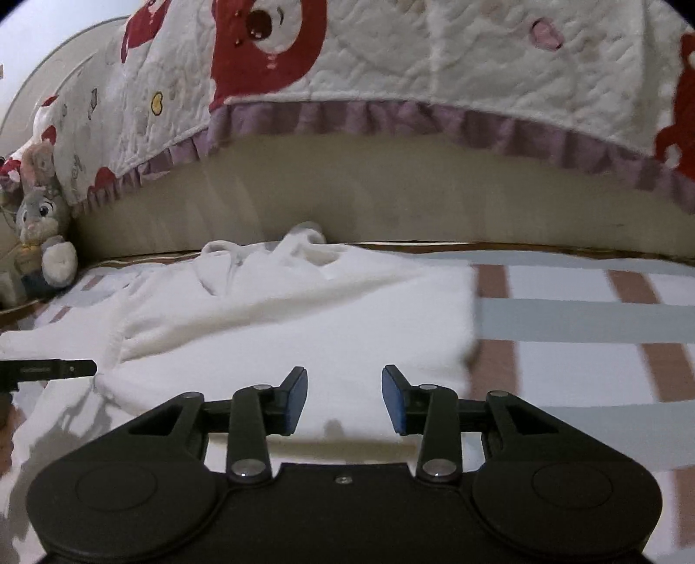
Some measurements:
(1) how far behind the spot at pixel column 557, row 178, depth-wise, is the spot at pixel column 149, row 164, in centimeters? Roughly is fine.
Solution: 19 cm
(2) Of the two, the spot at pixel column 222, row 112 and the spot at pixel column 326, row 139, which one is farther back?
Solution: the spot at pixel column 326, row 139
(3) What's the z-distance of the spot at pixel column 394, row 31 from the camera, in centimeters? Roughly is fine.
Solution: 27 cm
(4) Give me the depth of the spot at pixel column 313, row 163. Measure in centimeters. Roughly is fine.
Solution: 43 cm
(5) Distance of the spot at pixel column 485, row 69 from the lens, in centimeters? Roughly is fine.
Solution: 26 cm
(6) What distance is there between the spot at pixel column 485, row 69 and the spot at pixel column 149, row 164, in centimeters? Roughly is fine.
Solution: 57 cm
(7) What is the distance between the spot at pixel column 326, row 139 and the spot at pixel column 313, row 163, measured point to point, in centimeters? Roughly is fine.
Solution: 4 cm
